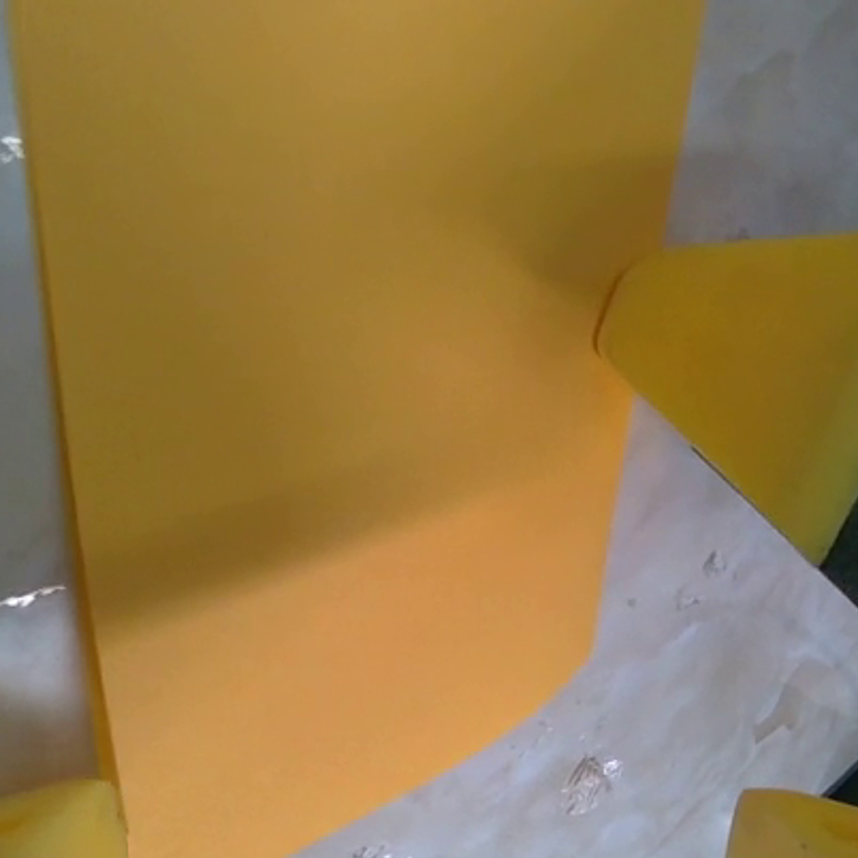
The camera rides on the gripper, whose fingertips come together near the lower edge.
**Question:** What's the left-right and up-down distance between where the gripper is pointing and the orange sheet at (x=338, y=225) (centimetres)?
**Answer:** 1 cm left / 6 cm up

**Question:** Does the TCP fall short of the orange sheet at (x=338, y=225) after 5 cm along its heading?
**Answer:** no

